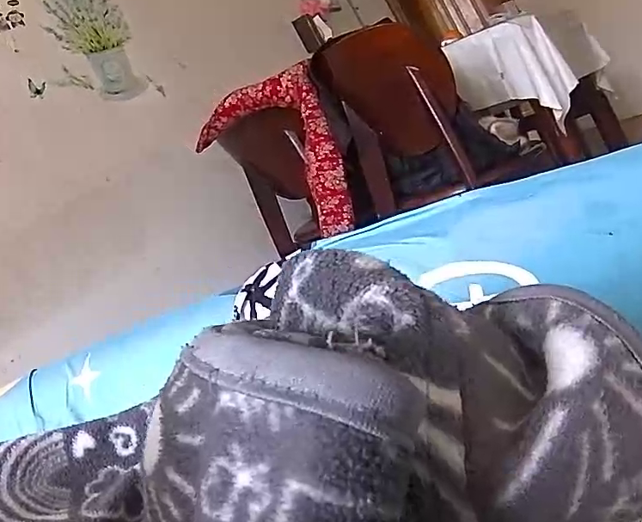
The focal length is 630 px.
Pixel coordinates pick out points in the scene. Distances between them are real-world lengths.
Measured point to point, point (80, 377) and point (179, 411) are 0.51 m apart.
From the look of it, point (80, 377) is 0.56 m from the camera.
The camera sees point (142, 70) at a depth of 1.94 m.
